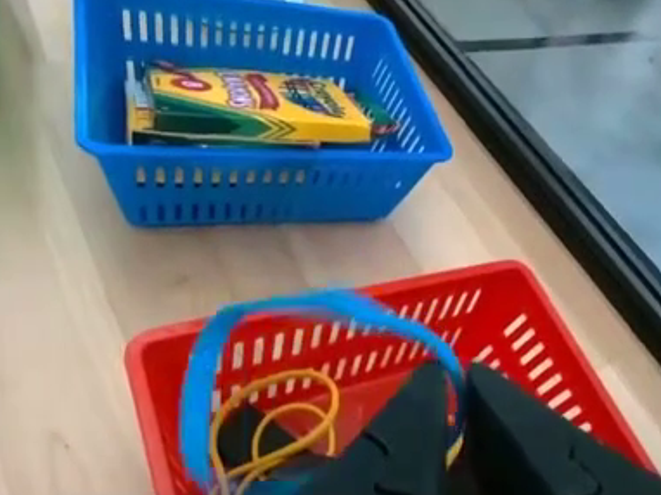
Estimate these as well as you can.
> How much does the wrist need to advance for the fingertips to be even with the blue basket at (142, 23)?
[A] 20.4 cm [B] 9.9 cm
A
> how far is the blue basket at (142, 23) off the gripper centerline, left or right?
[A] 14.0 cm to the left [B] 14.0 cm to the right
A
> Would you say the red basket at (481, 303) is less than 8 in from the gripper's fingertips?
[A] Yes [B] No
A
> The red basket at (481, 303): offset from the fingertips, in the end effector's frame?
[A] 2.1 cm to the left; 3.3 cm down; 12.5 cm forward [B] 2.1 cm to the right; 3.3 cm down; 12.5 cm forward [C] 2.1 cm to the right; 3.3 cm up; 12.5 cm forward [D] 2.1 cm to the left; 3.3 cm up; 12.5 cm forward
B
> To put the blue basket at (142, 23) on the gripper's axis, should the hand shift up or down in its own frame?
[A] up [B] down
A
